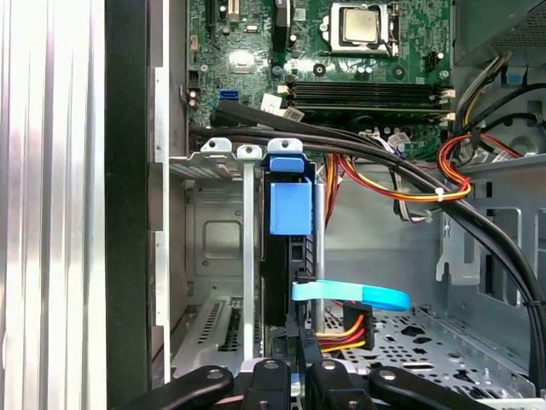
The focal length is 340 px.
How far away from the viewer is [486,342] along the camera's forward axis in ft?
0.864

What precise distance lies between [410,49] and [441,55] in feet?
0.091

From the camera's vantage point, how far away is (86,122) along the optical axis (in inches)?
12.60

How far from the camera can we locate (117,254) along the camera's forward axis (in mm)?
150

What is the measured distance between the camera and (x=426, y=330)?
285 mm

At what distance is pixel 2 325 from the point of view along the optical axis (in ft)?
1.058

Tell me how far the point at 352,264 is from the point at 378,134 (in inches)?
4.95

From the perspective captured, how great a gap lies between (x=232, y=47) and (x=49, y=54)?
17.5cm

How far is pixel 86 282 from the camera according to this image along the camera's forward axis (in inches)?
12.75

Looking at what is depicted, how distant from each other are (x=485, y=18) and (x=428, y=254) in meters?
0.216

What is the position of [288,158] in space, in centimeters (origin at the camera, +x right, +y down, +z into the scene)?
(0.8, -2.5, 16.5)

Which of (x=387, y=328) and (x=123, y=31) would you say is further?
(x=387, y=328)

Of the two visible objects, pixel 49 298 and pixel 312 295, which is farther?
pixel 49 298

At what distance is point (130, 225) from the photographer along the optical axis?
15.0 centimetres

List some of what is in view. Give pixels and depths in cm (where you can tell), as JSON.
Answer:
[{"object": "metal drive cage", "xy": [214, 240], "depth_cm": 32.3}, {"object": "blue flat cable", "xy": [350, 295]}, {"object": "coloured power plug", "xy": [347, 325], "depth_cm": 18.0}, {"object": "disk", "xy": [289, 209], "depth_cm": 17.0}]

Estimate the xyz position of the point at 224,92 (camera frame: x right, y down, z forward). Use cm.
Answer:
(-4.4, -10.6, 30.5)

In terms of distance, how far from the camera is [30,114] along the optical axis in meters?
0.315

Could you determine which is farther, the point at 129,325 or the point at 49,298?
the point at 49,298
